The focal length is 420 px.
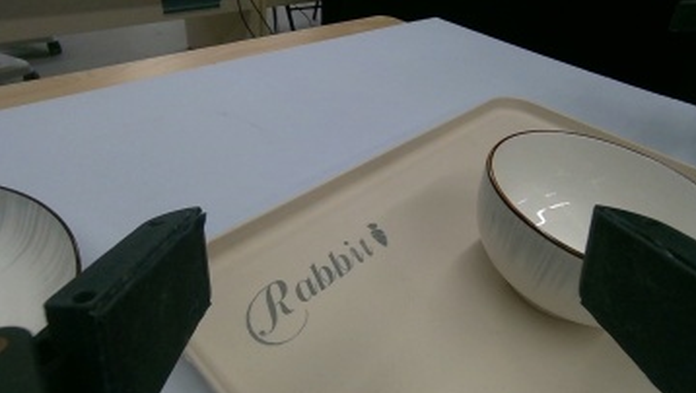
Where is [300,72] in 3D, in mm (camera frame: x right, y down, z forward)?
(-49, -128, 438)

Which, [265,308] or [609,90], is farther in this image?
[609,90]

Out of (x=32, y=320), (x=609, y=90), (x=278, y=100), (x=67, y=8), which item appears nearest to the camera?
(x=32, y=320)

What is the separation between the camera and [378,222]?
0.864ft

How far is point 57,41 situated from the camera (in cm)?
169.9

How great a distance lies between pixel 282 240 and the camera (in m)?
0.242

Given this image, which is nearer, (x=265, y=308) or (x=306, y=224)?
(x=265, y=308)

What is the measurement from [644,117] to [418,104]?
0.245 metres

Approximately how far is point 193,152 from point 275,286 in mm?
140

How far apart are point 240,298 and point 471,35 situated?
1.767ft

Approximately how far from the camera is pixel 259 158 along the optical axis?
30.7cm

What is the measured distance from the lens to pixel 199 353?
18.1 cm

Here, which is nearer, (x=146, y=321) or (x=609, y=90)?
(x=146, y=321)

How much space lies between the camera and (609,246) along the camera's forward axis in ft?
0.276

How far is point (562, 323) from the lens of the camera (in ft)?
0.708

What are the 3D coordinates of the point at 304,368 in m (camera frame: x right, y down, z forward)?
(-0.019, 0.075, 0.182)

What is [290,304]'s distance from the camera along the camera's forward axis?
8.17 inches

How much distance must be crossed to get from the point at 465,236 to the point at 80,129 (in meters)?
0.286

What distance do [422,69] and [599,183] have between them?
28.5 cm

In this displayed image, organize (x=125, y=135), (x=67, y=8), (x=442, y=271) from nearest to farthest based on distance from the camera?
(x=442, y=271) → (x=125, y=135) → (x=67, y=8)

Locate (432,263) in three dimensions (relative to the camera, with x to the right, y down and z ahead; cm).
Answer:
(4.8, 3.8, 24.0)

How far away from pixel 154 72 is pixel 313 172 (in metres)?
0.245

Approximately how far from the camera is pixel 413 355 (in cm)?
19.3
